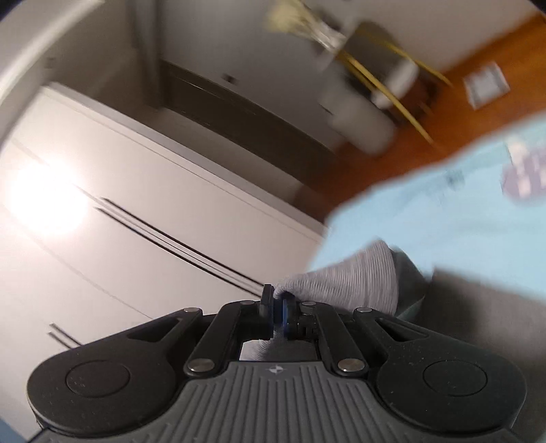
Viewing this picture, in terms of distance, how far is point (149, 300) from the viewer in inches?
47.26

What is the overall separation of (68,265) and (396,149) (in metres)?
2.147

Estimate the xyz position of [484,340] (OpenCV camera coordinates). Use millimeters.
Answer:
(202, 106, 170)

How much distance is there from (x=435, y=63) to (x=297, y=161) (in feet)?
6.497

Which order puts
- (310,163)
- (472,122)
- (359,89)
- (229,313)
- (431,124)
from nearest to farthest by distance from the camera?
(229,313) < (472,122) < (431,124) < (359,89) < (310,163)

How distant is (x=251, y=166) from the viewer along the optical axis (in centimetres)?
321.2

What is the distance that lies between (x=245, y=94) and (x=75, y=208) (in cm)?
186.4

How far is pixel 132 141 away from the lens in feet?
4.092

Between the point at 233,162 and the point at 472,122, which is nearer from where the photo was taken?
the point at 472,122

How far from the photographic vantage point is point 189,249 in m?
1.301

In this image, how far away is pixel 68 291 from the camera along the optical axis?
3.393 ft

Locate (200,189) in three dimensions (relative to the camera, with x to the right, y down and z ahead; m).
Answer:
(-0.425, -0.228, 1.350)

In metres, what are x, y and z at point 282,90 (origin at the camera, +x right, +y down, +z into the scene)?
(0.041, -1.240, 2.011)

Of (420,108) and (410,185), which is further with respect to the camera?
(420,108)

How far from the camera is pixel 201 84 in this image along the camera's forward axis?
91.59 inches

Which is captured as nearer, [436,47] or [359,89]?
[436,47]

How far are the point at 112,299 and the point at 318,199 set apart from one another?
6.516ft

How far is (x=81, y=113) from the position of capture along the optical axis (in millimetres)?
1138

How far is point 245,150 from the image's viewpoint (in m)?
3.201

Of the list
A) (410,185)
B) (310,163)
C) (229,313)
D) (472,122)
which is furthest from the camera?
(310,163)

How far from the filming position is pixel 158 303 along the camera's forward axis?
3.981 feet

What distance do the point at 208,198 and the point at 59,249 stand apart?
3.112ft

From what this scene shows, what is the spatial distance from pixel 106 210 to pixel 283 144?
2.060 m
